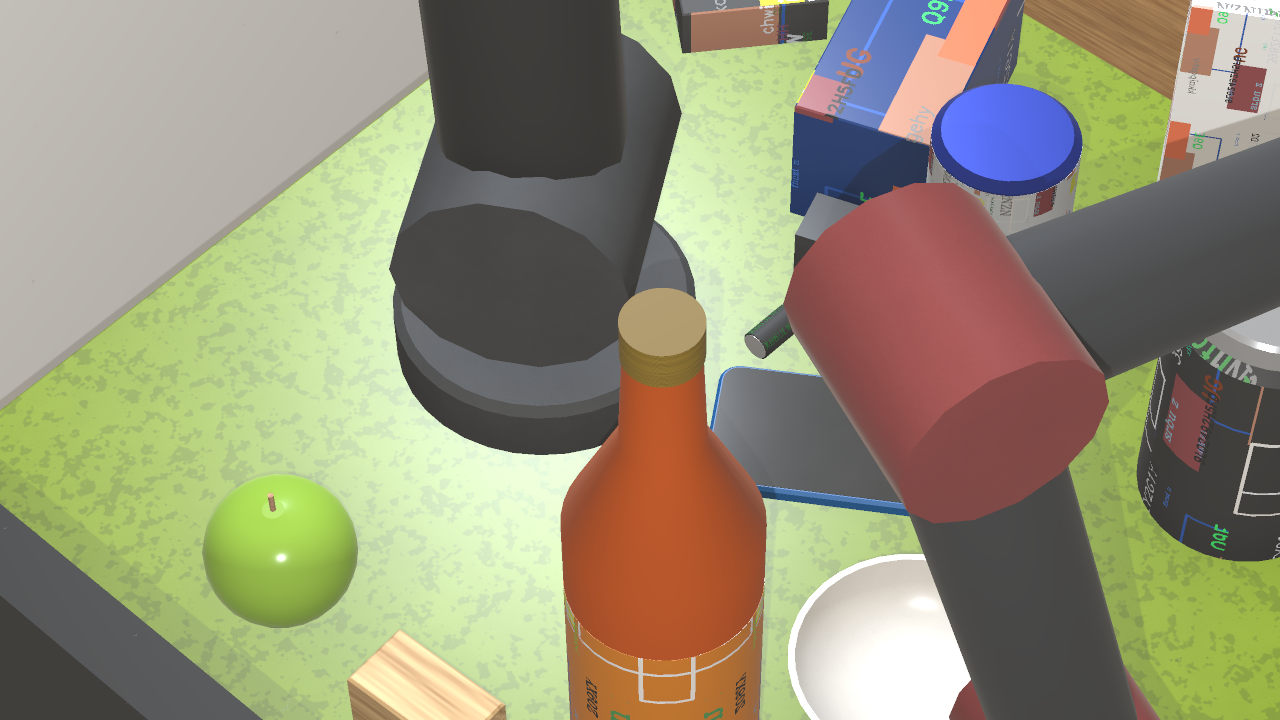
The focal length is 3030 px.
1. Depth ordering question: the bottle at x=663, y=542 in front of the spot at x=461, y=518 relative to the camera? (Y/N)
Y
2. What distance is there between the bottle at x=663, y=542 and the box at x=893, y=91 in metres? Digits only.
0.39
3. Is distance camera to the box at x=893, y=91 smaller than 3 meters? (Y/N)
Y
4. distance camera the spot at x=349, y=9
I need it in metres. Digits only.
1.65
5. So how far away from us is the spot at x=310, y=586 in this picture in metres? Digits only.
1.27
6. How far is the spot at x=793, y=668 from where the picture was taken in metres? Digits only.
1.26
